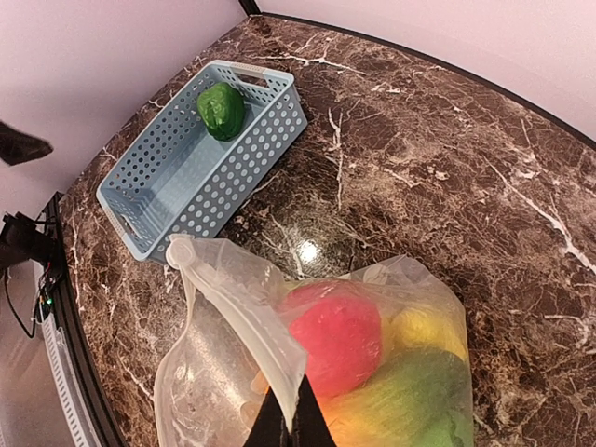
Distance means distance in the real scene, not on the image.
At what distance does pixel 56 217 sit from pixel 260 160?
1.919ft

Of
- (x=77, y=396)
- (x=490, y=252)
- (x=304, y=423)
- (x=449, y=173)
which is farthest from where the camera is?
(x=77, y=396)

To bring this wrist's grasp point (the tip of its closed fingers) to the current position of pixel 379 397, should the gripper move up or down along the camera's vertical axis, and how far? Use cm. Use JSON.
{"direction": "down", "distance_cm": 5.0}

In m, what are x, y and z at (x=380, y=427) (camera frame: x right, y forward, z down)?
(0.053, 0.155, 0.118)

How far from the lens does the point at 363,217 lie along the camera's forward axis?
0.350 m

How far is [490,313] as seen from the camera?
25.5 centimetres

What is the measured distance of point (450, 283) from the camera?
0.927 feet

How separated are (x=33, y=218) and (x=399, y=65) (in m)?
0.938

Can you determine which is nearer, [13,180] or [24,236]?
[24,236]

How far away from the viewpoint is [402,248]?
1.042 ft

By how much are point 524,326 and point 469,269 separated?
0.082 metres

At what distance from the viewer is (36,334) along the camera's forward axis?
490mm

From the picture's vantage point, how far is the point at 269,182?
0.422 m

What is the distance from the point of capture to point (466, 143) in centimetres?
33.8

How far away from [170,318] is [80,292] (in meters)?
0.241

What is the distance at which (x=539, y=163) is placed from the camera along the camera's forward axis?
290 mm

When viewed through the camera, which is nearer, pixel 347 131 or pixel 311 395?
pixel 311 395

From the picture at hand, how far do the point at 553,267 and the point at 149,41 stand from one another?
34.28 inches

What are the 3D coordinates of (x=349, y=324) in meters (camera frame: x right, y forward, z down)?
(0.035, 0.179, 0.059)

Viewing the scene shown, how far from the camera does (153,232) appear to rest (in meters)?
0.453

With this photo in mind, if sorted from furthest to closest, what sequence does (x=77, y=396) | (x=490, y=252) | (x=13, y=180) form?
(x=13, y=180) > (x=77, y=396) > (x=490, y=252)

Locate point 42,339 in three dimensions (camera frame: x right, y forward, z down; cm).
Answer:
(-49.3, 47.6, 22.9)

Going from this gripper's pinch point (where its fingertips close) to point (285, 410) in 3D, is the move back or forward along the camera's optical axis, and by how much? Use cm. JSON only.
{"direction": "back", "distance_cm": 2.3}

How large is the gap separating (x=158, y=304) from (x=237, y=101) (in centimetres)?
32.4

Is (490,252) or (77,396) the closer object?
(490,252)

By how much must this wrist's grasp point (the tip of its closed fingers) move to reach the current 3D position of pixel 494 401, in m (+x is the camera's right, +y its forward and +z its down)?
(0.186, 0.125, 0.110)

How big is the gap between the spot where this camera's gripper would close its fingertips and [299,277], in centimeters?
25.5
